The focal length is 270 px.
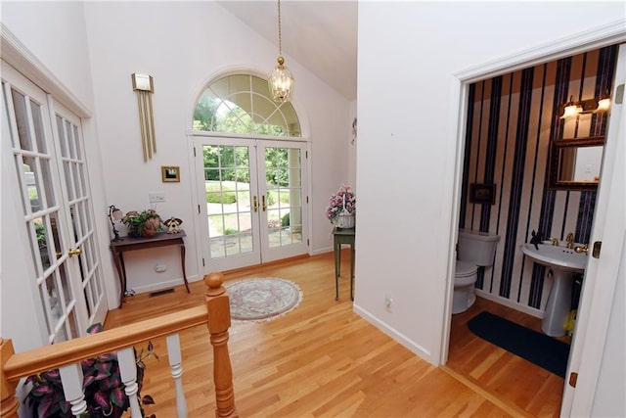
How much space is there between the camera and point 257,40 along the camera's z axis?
359 centimetres

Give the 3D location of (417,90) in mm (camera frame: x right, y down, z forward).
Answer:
(736, -836, 1884)

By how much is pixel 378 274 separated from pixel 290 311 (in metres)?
0.99

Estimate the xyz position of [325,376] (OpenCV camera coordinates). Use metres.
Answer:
(0.09, 1.18, 1.88)

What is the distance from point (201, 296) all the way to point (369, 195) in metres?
2.23

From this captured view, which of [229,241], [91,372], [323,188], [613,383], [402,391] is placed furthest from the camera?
[323,188]

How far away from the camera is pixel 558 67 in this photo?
2295mm

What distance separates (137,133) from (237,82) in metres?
1.41

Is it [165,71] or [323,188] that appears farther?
[323,188]

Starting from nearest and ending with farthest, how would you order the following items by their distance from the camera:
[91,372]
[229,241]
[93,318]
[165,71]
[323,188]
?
[91,372], [93,318], [165,71], [229,241], [323,188]

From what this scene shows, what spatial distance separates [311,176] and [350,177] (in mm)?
798

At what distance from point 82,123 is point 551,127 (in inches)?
170

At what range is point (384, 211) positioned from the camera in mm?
2246

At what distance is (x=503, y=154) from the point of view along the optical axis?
8.98ft

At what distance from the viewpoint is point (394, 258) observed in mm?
2203

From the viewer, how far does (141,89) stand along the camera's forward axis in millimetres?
2896

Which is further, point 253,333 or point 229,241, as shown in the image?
point 229,241

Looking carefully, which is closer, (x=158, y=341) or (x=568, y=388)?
(x=568, y=388)

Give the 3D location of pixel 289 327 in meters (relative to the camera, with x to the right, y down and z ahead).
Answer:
(-0.22, 1.09, 2.46)

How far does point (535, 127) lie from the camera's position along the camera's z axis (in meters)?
2.49

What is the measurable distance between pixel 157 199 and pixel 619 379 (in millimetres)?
3871

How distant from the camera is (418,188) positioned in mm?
1952

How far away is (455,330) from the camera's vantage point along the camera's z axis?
2.39 meters
